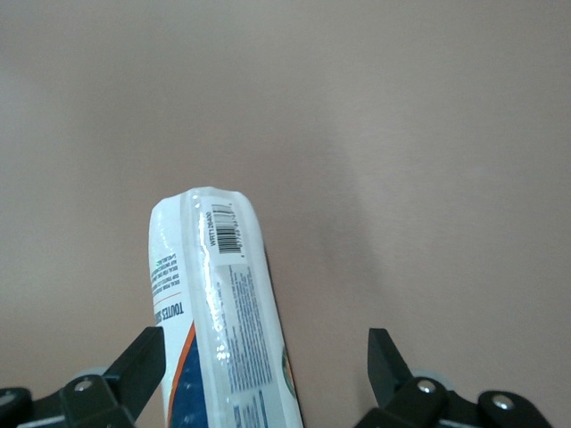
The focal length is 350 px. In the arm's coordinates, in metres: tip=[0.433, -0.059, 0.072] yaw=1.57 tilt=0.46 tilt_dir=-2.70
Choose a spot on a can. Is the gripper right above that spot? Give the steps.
Can: pixel (224, 322)
Where the gripper would land: (276, 346)
Offset right in the image ≈ -0.021 m
Offset up in the image ≈ 0.013 m
Image right, in the arm's axes = (cos(yaw), sin(yaw)) = (cos(1.57), sin(1.57)) = (0.001, 1.000)
Image up, in the arm's axes = (-sin(yaw), cos(yaw)) = (-1.000, 0.001)
Move = offset right × image right + offset up × image up = -0.021 × (0.001, 1.000) + 0.013 × (-1.000, 0.001) = (-0.013, -0.021) m
Target = tip + move = (0.433, -0.059) + (-0.013, -0.021) = (0.420, -0.080) m
Length of the move = √((-0.013)² + (-0.021)²) = 0.025 m
Lined up (within 0.02 m)? 0.025 ≥ 0.02, so no
